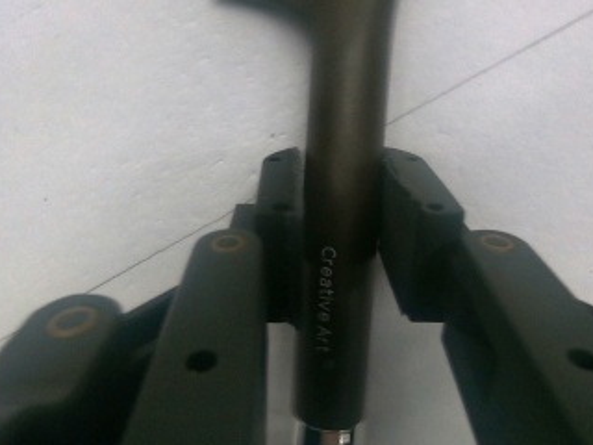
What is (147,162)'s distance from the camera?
107mm

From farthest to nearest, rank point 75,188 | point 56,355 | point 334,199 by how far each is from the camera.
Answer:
point 75,188, point 334,199, point 56,355

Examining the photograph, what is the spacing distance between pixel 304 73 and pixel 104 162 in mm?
57

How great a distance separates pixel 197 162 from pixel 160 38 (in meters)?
0.032

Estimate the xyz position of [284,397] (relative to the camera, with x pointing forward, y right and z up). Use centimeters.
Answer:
(11.4, -0.3, -5.0)

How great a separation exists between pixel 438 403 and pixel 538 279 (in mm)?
64

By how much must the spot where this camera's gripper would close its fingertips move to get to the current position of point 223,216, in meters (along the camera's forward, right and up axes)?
(0.001, -0.029, -0.003)

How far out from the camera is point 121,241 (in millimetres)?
110

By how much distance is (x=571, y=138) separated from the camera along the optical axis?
4.07 inches

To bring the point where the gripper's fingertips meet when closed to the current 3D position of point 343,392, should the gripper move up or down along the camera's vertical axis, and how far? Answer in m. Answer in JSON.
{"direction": "down", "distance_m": 0.044}

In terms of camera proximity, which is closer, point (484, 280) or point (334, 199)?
point (484, 280)

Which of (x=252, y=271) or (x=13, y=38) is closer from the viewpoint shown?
(x=252, y=271)

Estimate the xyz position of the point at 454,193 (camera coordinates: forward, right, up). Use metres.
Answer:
(0.106, 0.042, 0.008)

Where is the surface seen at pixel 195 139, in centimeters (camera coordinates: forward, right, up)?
(10.6, -2.6, 2.1)

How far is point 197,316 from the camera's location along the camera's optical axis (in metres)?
0.060

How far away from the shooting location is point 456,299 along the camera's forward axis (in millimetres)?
73

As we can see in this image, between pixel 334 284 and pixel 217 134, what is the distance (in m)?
0.049

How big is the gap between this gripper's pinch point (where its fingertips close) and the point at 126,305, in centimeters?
6.2

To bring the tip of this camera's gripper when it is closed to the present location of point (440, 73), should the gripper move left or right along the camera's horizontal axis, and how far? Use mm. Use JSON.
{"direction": "right", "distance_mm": 28}

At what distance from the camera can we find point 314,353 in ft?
0.302

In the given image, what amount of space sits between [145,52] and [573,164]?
116 mm

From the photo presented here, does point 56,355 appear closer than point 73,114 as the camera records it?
Yes

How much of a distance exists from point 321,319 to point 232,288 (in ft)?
0.103

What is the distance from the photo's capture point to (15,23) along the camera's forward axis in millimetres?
104

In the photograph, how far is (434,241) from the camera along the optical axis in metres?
0.075

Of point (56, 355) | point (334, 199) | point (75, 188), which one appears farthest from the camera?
point (75, 188)

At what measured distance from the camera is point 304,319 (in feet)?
0.301
